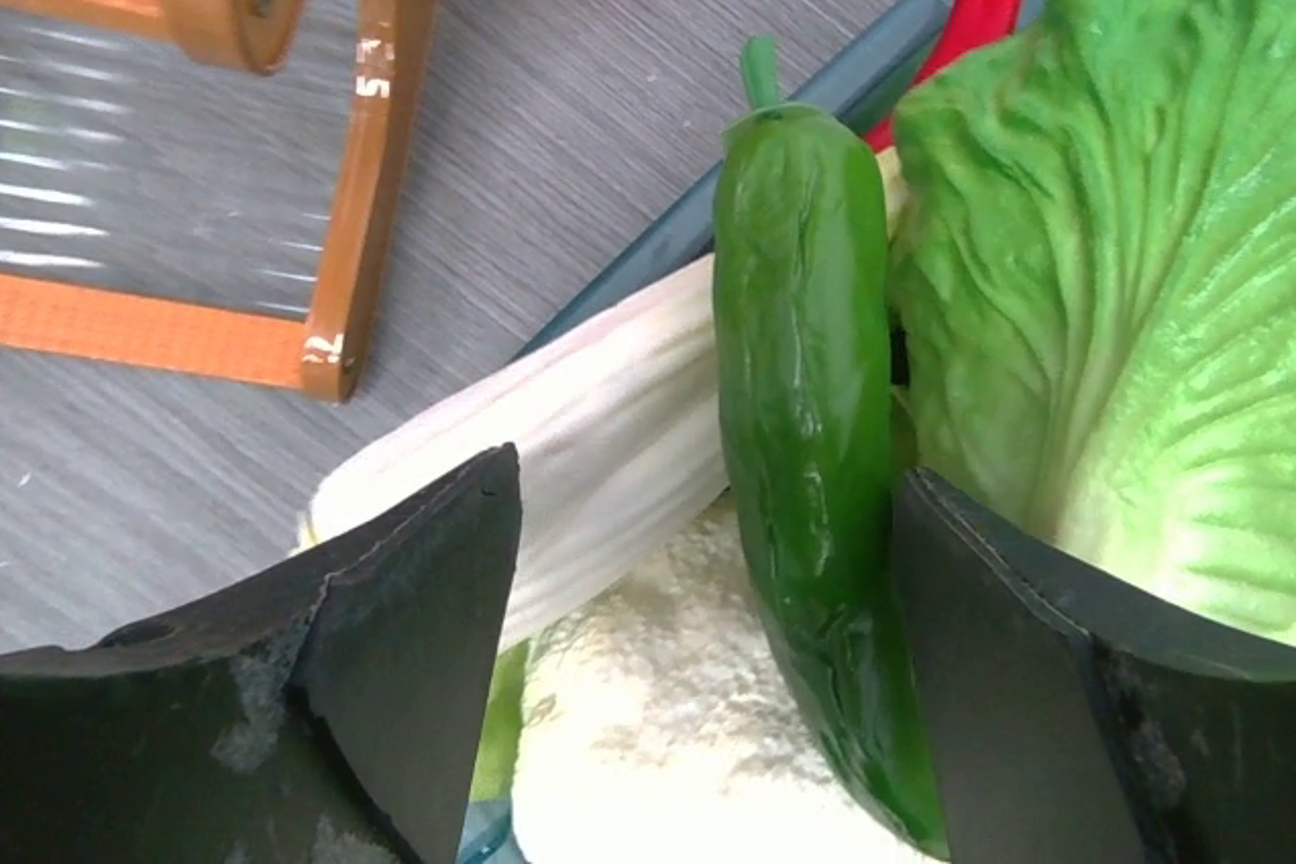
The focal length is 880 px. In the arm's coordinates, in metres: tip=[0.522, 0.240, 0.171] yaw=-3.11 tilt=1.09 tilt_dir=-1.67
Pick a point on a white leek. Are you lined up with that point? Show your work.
White leek: at (587, 447)
Where the gripper would land, going straight down: (664, 488)
Error right in the image ≈ -0.016 m
Error up in the image ≈ 0.008 m
Image right, in the arm's axes = (cos(yaw), sin(yaw)) = (cos(-3.11), sin(-3.11)) = (-1.000, -0.032)
Image up, in the arm's axes = (-sin(yaw), cos(yaw)) = (0.032, -1.000)
Move = error right × image right + error up × image up = -0.016 × (-1.000, -0.032) + 0.008 × (0.032, -1.000) = (0.016, -0.007) m
Goal = tip + move = (0.522, 0.240) + (0.016, -0.007) = (0.538, 0.233) m
Distance to move = √(0.016² + (-0.007)²) = 0.017 m
Lined up (within 0.02 m)? 0.017 < 0.02, so yes
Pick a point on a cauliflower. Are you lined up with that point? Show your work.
Cauliflower: at (659, 722)
Where the gripper would land, going straight down: (664, 488)
Error right in the image ≈ 0.003 m
Error up in the image ≈ -0.047 m
Image right, in the arm's axes = (cos(yaw), sin(yaw)) = (cos(-3.11), sin(-3.11)) = (-1.000, -0.032)
Image up, in the arm's axes = (-sin(yaw), cos(yaw)) = (0.032, -1.000)
Move = error right × image right + error up × image up = 0.003 × (-1.000, -0.032) + (-0.047) × (0.032, -1.000) = (-0.005, 0.047) m
Goal = tip + move = (0.522, 0.240) + (-0.005, 0.047) = (0.517, 0.287) m
Distance to move = √((-0.005)² + 0.047²) = 0.047 m
Lined up (within 0.02 m)? 0.047 ≥ 0.02, so no
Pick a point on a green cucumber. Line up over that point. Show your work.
Green cucumber: at (810, 398)
Where the gripper would land, going straight down: (664, 488)
Error right in the image ≈ 0.012 m
Error up in the image ≈ 0.011 m
Image right, in the arm's axes = (cos(yaw), sin(yaw)) = (cos(-3.11), sin(-3.11)) = (-1.000, -0.032)
Image up, in the arm's axes = (-sin(yaw), cos(yaw)) = (0.032, -1.000)
Move = error right × image right + error up × image up = 0.012 × (-1.000, -0.032) + 0.011 × (0.032, -1.000) = (-0.012, -0.011) m
Goal = tip + move = (0.522, 0.240) + (-0.012, -0.011) = (0.510, 0.229) m
Distance to move = √((-0.012)² + (-0.011)²) = 0.016 m
Lined up to begin with (within 0.02 m)? 0.016 < 0.02, so yes
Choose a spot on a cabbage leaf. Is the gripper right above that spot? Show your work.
Cabbage leaf: at (1270, 294)
Where the gripper would land, going straight down: (664, 488)
Error right in the image ≈ 0.070 m
Error up in the image ≈ 0.023 m
Image right, in the arm's axes = (cos(yaw), sin(yaw)) = (cos(-3.11), sin(-3.11)) = (-1.000, -0.032)
Image up, in the arm's axes = (-sin(yaw), cos(yaw)) = (0.032, -1.000)
Move = error right × image right + error up × image up = 0.070 × (-1.000, -0.032) + 0.023 × (0.032, -1.000) = (-0.069, -0.025) m
Goal = tip + move = (0.522, 0.240) + (-0.069, -0.025) = (0.453, 0.215) m
Distance to move = √((-0.069)² + (-0.025)²) = 0.073 m
Lined up (within 0.02 m)? 0.073 ≥ 0.02, so no
